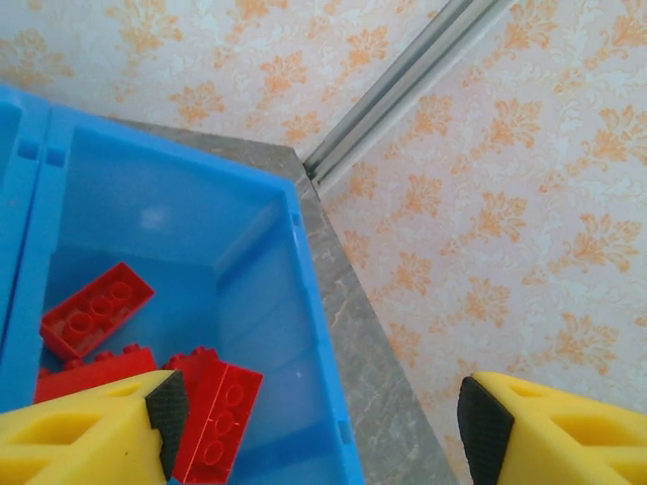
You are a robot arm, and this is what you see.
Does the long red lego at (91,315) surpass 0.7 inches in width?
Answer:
yes
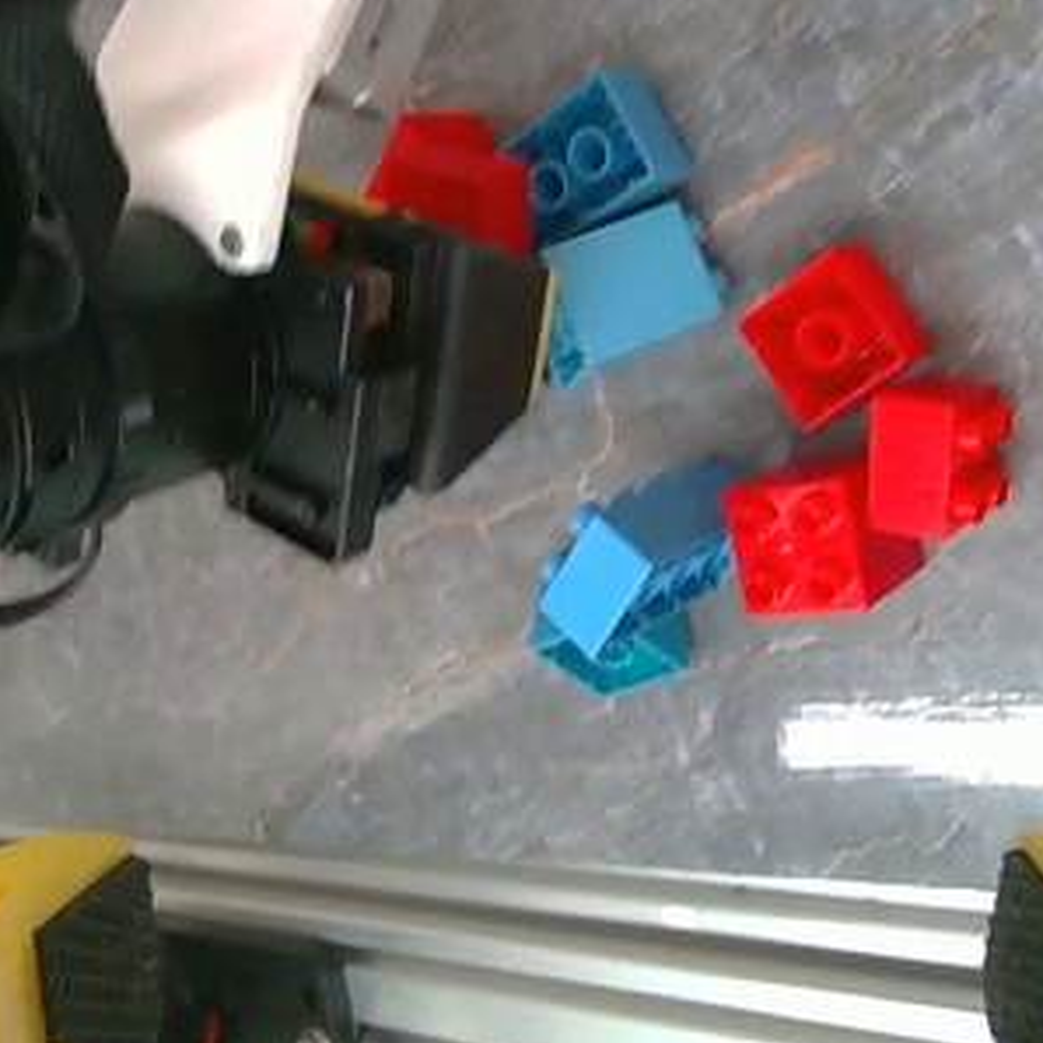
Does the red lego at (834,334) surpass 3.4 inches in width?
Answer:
no
